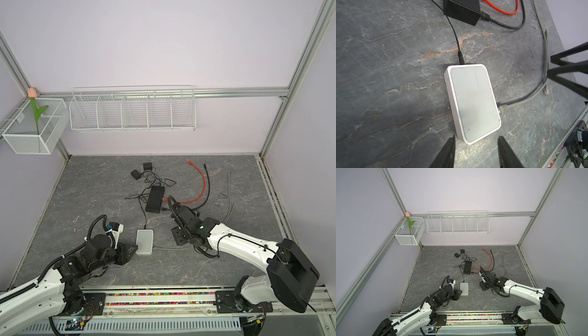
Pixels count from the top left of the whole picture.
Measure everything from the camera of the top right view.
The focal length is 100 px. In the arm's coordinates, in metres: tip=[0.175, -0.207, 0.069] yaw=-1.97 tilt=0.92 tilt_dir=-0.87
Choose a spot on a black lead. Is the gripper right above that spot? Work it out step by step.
Black lead: pixel (459, 47)
Spot straight below the gripper: (452, 136)
Offset right in the image ~ 0.001 m
Offset up in the image ~ 0.141 m
Image right, in the arm's axes = (cos(yaw), sin(yaw)) = (cos(-1.97), sin(-1.97)) = (-0.389, -0.921)
Image up, in the arm's axes = (-sin(yaw), cos(yaw)) = (0.921, -0.389)
Move = offset right * image right + offset up * image up = 0.001 * (-0.389, -0.921) + 0.141 * (0.921, -0.389) = (0.129, -0.056) m
New position = tip + move = (0.175, -0.207) + (0.129, -0.056) = (0.304, -0.263) m
Distance to move = sqrt(0.129**2 + (-0.056)**2) = 0.141 m
Lined up (within 0.02 m)? 0.141 >= 0.02, so no
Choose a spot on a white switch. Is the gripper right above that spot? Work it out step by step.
White switch: pixel (473, 100)
Spot straight below the gripper: (452, 136)
Offset right in the image ~ 0.020 m
Offset up in the image ~ 0.047 m
Image right, in the arm's axes = (cos(yaw), sin(yaw)) = (cos(-1.97), sin(-1.97)) = (-0.389, -0.921)
Image up, in the arm's axes = (-sin(yaw), cos(yaw)) = (0.921, -0.389)
Move = offset right * image right + offset up * image up = 0.020 * (-0.389, -0.921) + 0.047 * (0.921, -0.389) = (0.036, -0.037) m
New position = tip + move = (0.175, -0.207) + (0.036, -0.037) = (0.211, -0.244) m
Distance to move = sqrt(0.036**2 + (-0.037)**2) = 0.052 m
Lined up (within 0.02 m)? 0.052 >= 0.02, so no
